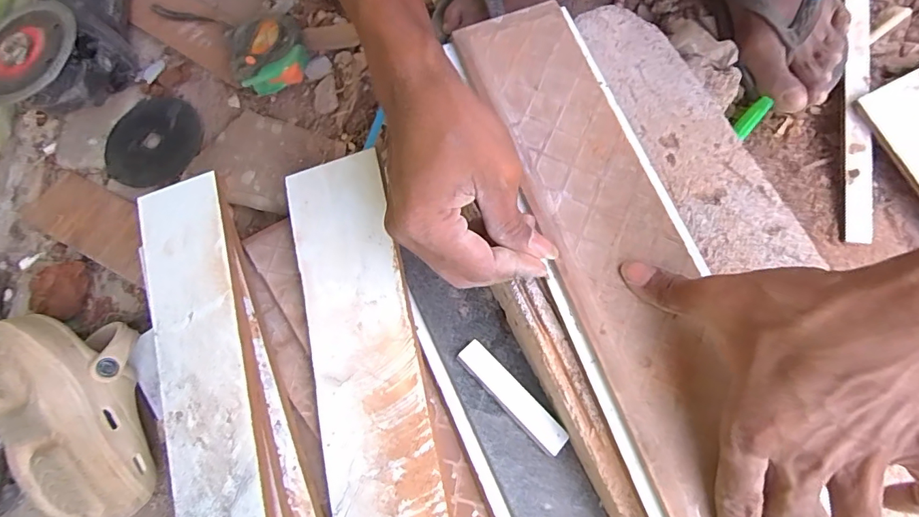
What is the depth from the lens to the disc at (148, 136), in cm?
45.5
